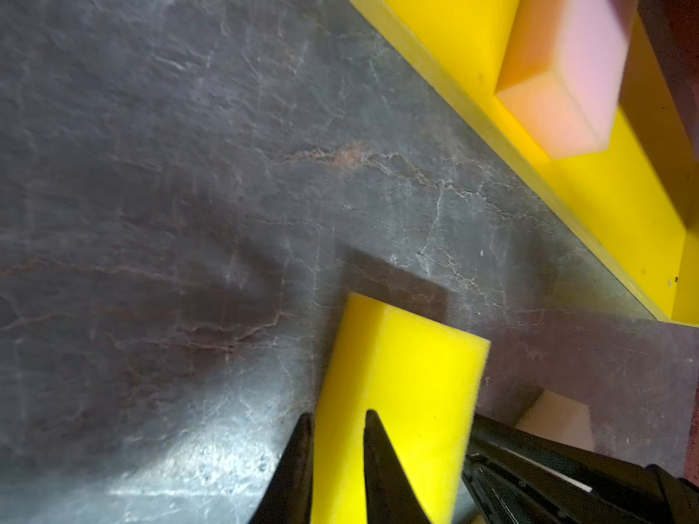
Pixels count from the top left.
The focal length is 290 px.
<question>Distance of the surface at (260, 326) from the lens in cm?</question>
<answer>11.8 centimeters</answer>
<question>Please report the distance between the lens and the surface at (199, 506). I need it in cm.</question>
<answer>10.9 centimeters</answer>
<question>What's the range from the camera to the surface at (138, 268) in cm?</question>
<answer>9.5 centimeters</answer>
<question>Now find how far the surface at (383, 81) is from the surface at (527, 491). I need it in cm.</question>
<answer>19.2 centimeters</answer>
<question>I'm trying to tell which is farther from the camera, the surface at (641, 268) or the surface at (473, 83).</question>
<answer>The surface at (641, 268)</answer>
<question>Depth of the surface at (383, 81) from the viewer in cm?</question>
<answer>14.4 centimeters</answer>
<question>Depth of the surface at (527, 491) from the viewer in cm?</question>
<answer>13.8 centimeters</answer>
